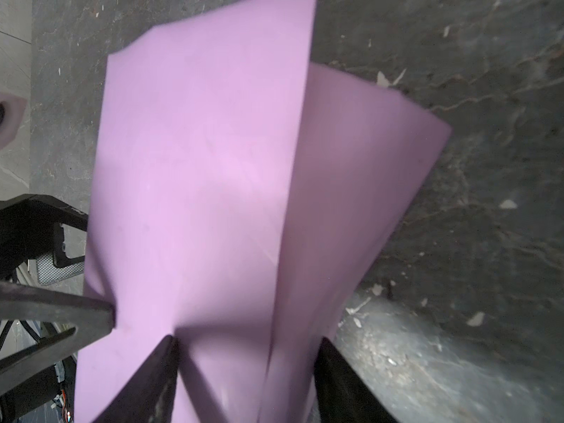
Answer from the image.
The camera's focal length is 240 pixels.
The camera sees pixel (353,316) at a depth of 13.2 cm.
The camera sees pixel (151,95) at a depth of 7.4 cm.
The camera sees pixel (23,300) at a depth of 8.5 cm.
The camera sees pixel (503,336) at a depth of 10.7 cm.
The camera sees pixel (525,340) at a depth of 10.5 cm.
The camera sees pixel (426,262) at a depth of 11.7 cm.
